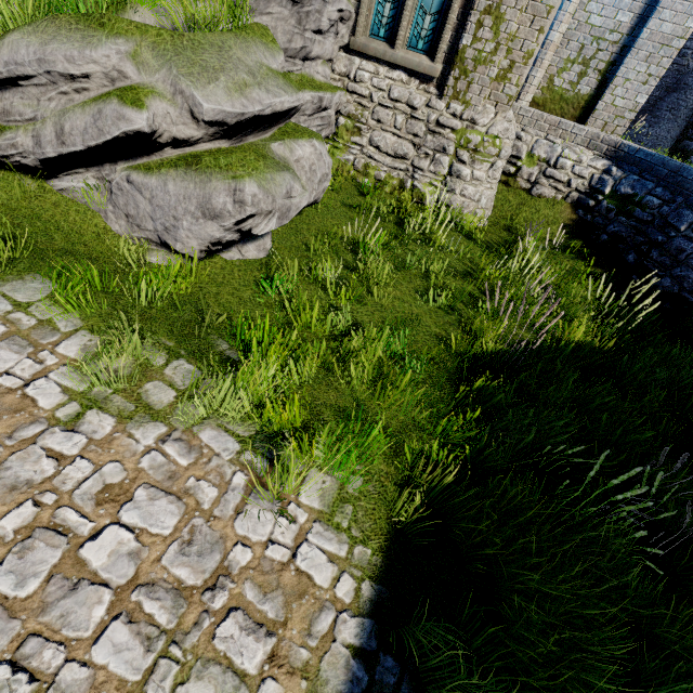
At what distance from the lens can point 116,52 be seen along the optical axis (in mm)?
3869

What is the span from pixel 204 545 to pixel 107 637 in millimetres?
699

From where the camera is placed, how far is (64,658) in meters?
2.07

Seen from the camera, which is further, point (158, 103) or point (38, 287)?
point (158, 103)

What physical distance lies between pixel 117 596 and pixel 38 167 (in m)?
5.28

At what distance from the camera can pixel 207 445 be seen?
318cm

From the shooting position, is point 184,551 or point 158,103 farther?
point 158,103

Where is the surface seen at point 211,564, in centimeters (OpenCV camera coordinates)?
(-101, 163, 259)

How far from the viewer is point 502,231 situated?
9320 mm

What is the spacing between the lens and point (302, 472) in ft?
10.8

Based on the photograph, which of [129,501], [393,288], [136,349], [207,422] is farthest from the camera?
[393,288]

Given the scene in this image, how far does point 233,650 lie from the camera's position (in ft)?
7.57

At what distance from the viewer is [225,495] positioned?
9.64 feet

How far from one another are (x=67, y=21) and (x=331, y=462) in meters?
5.64

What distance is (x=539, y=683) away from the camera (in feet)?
8.09

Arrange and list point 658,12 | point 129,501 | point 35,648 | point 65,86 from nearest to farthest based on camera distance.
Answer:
point 35,648 → point 129,501 → point 65,86 → point 658,12

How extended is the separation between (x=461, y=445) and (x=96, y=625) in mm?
3527

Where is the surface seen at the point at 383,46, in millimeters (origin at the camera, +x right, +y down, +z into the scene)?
(895, -7195, 8297)

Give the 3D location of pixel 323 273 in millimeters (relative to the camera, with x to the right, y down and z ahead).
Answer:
(-369, -1158, 5488)

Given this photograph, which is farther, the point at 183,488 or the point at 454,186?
the point at 454,186

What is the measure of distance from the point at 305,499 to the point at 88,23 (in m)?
5.67

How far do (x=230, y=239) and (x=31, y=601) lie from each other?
414 cm

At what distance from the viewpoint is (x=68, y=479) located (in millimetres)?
2689
